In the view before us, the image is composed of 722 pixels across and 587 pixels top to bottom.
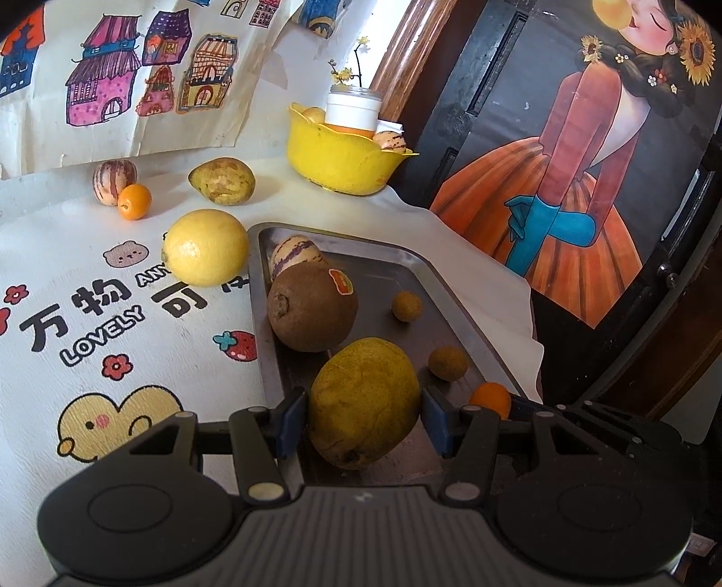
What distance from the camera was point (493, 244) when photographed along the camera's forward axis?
0.800m

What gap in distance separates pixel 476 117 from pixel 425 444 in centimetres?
74.9

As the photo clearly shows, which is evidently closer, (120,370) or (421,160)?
(120,370)

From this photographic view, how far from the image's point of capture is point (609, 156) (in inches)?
23.06

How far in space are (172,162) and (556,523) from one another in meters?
0.454

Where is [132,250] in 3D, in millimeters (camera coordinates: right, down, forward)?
(-183, -50, 217)

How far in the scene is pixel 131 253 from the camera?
0.703 ft

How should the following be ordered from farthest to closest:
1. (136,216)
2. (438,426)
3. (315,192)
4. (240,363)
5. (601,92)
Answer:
(601,92) → (315,192) → (136,216) → (240,363) → (438,426)

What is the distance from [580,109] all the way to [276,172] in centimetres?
70.5

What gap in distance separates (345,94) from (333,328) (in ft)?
1.254

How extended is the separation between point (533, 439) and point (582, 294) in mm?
891

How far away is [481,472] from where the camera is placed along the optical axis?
0.217 ft

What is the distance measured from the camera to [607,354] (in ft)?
2.695

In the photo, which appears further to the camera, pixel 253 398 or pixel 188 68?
pixel 188 68

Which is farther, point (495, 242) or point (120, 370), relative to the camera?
point (495, 242)

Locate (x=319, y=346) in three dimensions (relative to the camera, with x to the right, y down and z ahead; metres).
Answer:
(-0.026, 0.019, 0.197)

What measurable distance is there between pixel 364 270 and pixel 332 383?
0.212 m

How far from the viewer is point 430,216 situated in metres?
0.569

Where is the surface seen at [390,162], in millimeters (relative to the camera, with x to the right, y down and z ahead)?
(39, -217, 448)

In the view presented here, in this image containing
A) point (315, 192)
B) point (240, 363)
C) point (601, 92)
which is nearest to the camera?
point (240, 363)

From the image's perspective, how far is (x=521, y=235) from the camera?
0.764m

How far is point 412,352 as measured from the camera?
0.261 metres

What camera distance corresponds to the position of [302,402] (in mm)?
128
